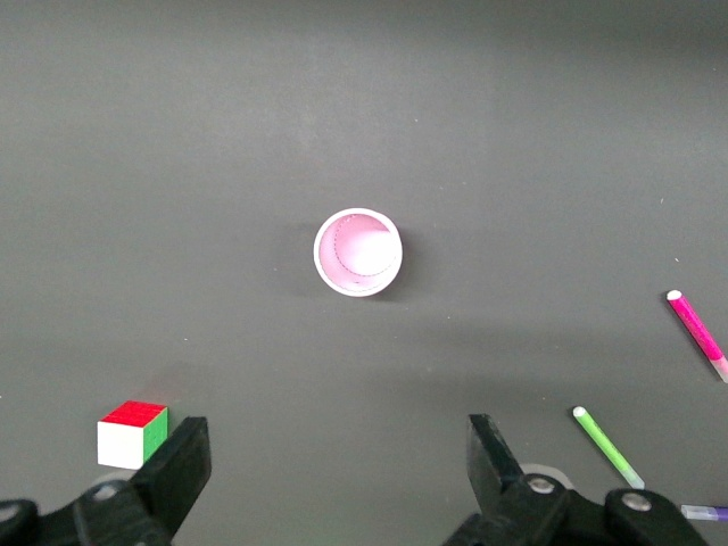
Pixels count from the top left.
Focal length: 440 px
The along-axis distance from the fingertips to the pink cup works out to 381mm.
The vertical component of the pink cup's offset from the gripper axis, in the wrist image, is 66mm up.
